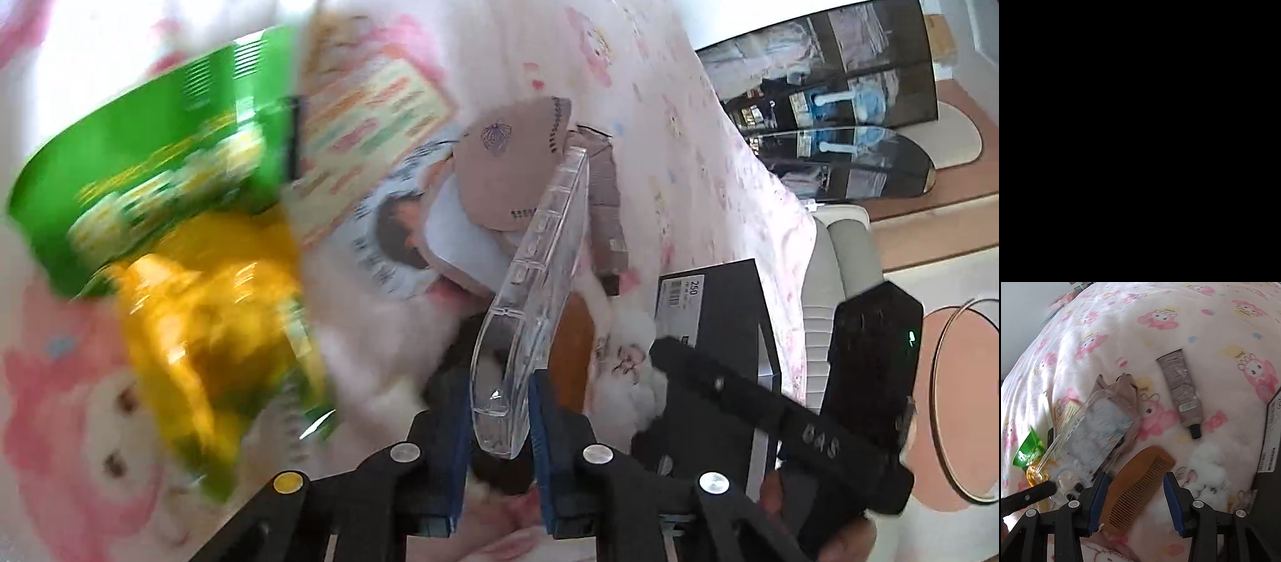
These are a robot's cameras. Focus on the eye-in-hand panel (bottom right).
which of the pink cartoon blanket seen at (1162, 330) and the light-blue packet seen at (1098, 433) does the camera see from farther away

The pink cartoon blanket, I'd say.

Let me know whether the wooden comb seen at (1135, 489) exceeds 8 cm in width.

no

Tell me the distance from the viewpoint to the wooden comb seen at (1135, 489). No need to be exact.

Around 17 cm.

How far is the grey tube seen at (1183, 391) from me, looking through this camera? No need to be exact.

About 18 cm.

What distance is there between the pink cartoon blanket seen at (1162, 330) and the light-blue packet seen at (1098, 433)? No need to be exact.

roughly 21 cm

